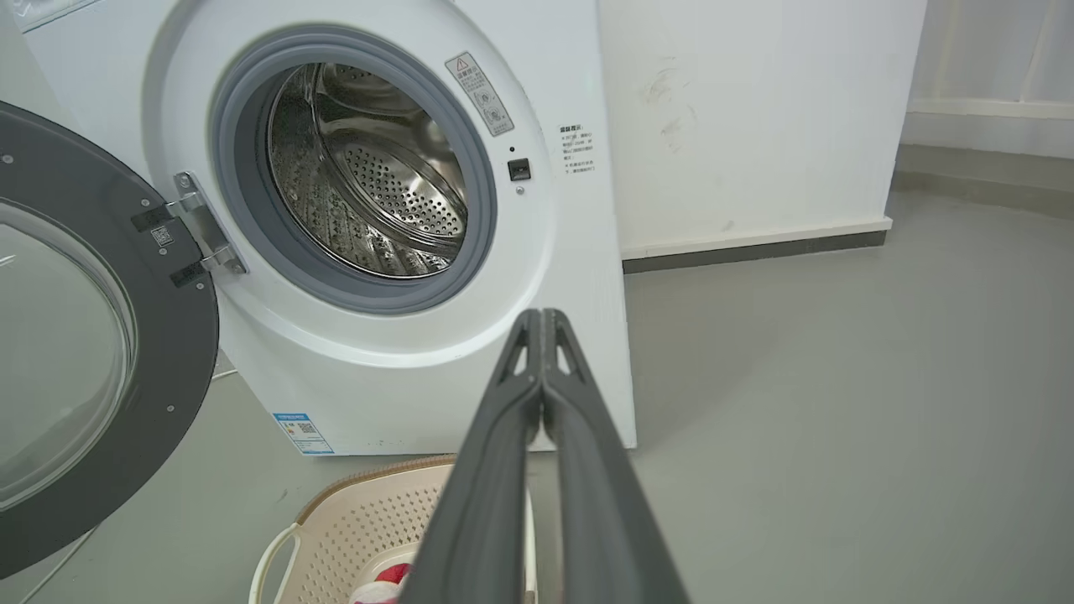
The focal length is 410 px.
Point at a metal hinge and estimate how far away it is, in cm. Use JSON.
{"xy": [188, 208], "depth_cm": 50.3}
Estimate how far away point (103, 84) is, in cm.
42.9
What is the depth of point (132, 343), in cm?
45.4
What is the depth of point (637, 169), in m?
1.004
